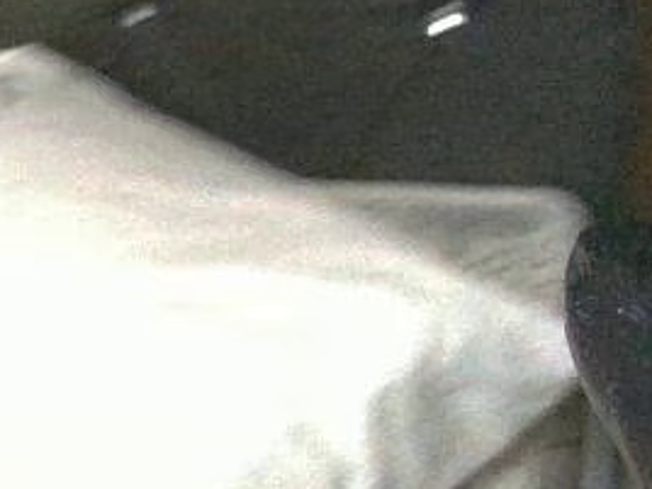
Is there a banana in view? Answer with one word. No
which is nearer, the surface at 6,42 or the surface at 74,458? the surface at 74,458
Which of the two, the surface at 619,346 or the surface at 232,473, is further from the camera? the surface at 232,473
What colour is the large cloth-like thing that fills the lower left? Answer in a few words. White or off-white
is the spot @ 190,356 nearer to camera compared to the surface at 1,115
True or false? true
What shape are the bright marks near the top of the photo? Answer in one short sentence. They are short, slanted streaks.
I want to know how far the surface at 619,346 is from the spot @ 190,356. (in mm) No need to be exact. 415 mm
